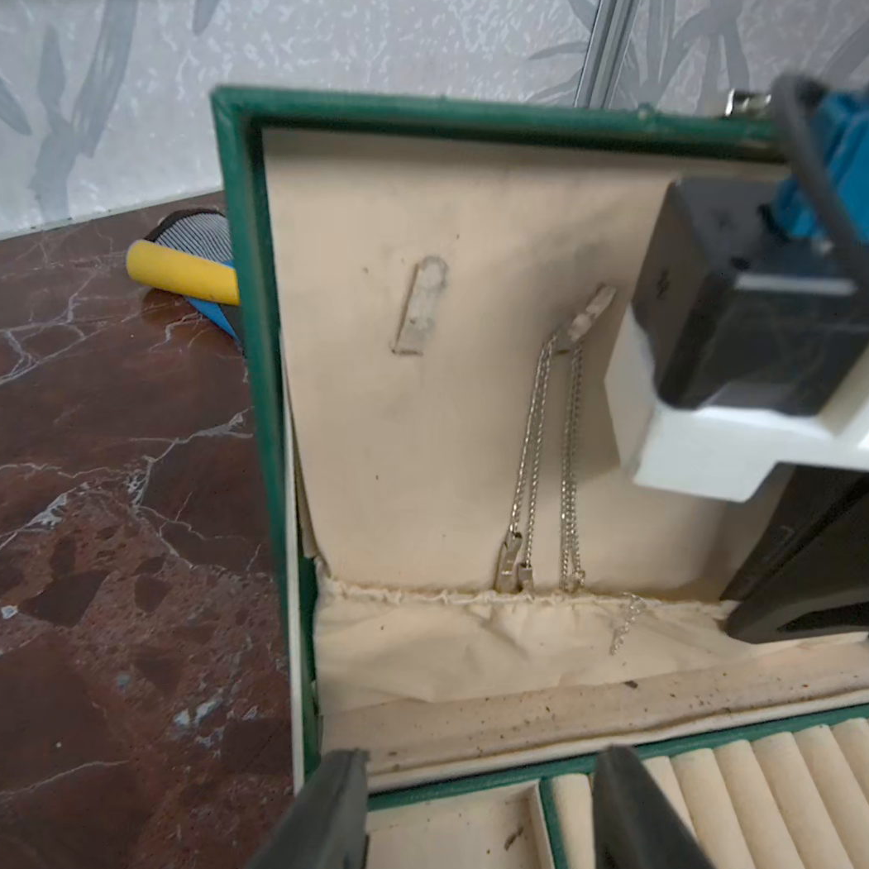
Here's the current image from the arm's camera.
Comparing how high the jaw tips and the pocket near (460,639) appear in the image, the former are lower.
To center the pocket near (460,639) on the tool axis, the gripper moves 0.5cm to the left and 4.1cm down.
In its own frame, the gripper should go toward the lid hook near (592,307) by 2.8cm to the right and 5.9cm up.
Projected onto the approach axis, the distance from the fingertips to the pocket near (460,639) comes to 7.4cm.
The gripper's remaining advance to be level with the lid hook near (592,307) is 7.2cm.
